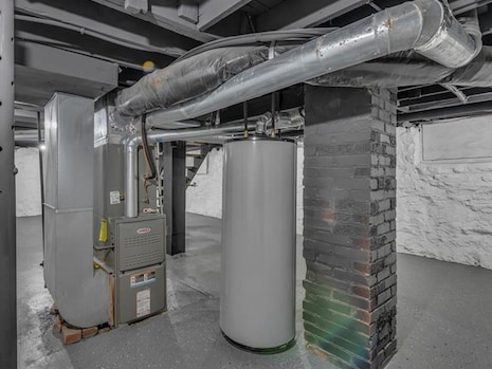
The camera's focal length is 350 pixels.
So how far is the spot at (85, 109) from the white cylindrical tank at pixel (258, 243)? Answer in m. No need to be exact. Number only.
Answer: 1.7
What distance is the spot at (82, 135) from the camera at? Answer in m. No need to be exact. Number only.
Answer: 2.7
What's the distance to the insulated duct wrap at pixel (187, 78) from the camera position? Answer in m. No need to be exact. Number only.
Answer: 2.0
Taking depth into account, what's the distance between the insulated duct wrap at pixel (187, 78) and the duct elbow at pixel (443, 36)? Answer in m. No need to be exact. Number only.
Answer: 1.3
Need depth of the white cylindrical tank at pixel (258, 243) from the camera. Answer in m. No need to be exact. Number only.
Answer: 2.4
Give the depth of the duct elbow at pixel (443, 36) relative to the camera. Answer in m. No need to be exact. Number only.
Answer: 1.5
